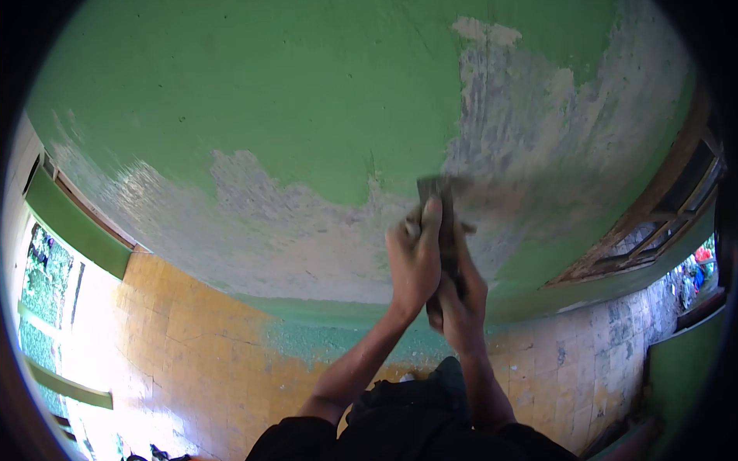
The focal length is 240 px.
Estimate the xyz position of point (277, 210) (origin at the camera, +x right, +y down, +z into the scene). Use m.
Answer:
(-0.132, -0.028, 0.327)

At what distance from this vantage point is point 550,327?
4.047 ft

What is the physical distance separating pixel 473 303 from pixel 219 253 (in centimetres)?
55.6

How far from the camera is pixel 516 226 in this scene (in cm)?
32.0

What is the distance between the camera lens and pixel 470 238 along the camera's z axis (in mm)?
366

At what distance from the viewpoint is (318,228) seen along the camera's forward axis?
1.200 ft

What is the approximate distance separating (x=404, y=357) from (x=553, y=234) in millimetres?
1308

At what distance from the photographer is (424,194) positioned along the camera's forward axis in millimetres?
256

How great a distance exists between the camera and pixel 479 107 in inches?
6.63

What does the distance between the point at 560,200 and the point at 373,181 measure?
0.260 metres

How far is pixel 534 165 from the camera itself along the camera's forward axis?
21.3 centimetres

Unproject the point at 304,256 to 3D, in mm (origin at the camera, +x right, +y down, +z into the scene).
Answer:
(-130, 52, 467)

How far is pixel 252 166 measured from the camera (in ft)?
0.815

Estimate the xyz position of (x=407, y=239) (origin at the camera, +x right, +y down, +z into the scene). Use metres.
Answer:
(0.041, 0.009, 0.252)

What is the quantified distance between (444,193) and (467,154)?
0.052 meters

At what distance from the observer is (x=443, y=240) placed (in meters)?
0.271

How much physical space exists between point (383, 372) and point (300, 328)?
66.3cm
